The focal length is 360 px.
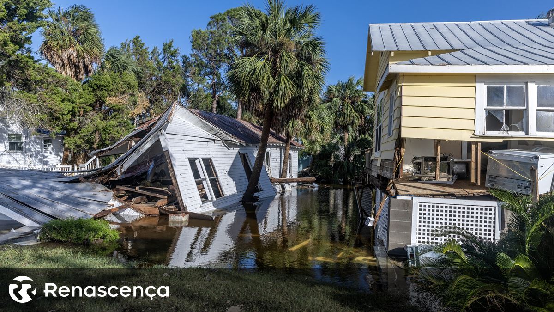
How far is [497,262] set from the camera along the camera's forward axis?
163 inches

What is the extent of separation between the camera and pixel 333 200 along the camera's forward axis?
729 inches

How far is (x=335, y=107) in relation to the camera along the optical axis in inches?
1102

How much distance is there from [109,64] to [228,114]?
17.7 m

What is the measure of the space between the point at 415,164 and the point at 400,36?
4.17 metres

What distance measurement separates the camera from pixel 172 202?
13797 millimetres

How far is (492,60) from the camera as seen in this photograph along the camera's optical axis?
810 cm

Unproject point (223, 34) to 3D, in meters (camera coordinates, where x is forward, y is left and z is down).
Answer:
(36.56, 5.48, -12.47)

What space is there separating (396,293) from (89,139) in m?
19.0

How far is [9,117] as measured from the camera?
17391mm

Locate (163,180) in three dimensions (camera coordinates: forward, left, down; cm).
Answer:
(1656, 529, 116)

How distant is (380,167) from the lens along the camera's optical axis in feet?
36.0

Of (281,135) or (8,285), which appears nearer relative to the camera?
(8,285)

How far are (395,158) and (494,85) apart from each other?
2746 mm

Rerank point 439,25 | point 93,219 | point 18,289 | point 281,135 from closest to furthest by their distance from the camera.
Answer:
point 18,289 < point 93,219 < point 439,25 < point 281,135

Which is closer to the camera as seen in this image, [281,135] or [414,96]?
[414,96]

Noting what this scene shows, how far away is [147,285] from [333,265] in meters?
3.78

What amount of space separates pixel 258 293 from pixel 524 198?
391 cm

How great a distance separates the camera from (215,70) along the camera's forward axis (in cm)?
3753

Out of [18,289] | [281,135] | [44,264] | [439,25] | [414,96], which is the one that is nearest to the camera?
[18,289]

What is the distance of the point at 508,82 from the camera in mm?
8117

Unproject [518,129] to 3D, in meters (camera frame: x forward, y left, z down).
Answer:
(8.32, -5.64, -0.63)

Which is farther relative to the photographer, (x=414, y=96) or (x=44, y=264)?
(x=414, y=96)
